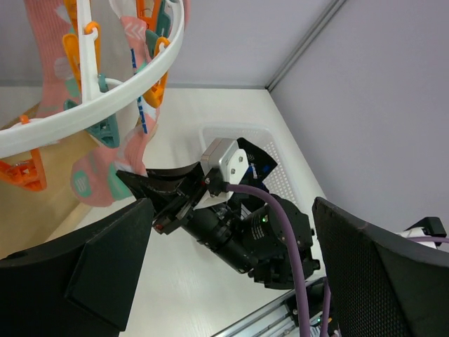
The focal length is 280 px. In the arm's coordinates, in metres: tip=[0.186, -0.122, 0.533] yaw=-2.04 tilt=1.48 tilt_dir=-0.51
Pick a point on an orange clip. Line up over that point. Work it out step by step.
Orange clip: at (153, 96)
Going straight down, the gripper lands at: (114, 312)
Gap right in the picture ≈ -0.049 m (as if seen from straight overhead; perspective puts the point's pixel right of the landing spot)
Gap up in the picture ≈ 0.124 m
Picture right, in the arm's axes = (cos(yaw), sin(yaw)) = (cos(-2.04), sin(-2.04)) = (-0.452, -0.892)
Picture up, in the arm's axes = (-sin(yaw), cos(yaw)) = (0.892, -0.452)
Move = gap right × picture right + gap up × picture up = -0.049 × (-0.452, -0.892) + 0.124 × (0.892, -0.452) = (0.133, -0.012) m
Target = tip + move = (0.186, -0.122) + (0.133, -0.012) = (0.319, -0.134) m
Length of the move = √(0.133² + (-0.012)²) = 0.134 m
Lined up before the move (within 0.02 m)? 0.134 ≥ 0.02, so no
